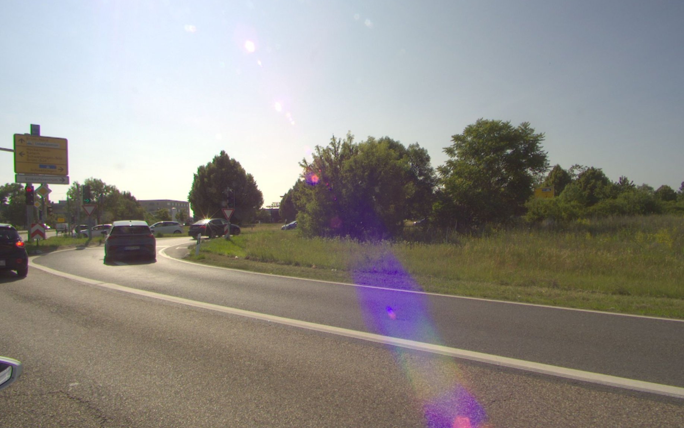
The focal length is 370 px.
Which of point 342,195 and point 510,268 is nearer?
point 510,268

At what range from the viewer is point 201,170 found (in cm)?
4981

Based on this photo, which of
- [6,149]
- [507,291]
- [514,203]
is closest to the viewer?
[507,291]

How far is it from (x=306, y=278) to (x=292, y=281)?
1.44 ft

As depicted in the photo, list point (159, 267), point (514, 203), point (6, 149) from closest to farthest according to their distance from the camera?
point (159, 267) → point (6, 149) → point (514, 203)

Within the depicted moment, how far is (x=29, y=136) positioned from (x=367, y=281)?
23959mm

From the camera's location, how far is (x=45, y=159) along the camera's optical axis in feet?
74.0

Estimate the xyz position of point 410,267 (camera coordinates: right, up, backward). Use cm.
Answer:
(208, -158, -1109)

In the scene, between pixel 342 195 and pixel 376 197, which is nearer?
pixel 342 195

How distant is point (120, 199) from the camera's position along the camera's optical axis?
66014 mm

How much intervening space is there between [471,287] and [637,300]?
3.22m

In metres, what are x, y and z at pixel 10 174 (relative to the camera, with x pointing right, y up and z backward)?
(-19.15, 2.16, -21.44)

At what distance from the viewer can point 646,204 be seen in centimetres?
4572

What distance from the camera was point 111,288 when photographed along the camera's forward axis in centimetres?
842

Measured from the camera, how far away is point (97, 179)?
61.6 metres

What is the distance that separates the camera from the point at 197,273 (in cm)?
1079

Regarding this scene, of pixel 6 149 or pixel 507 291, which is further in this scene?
pixel 6 149

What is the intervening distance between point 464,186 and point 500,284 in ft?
70.8

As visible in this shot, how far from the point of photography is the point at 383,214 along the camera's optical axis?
2718 centimetres

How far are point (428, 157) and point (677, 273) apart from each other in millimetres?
23047

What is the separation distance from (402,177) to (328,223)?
9.16 metres

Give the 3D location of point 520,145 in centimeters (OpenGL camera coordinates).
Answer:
(1574, 581, -3221)

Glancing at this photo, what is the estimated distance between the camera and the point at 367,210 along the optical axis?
80.3ft
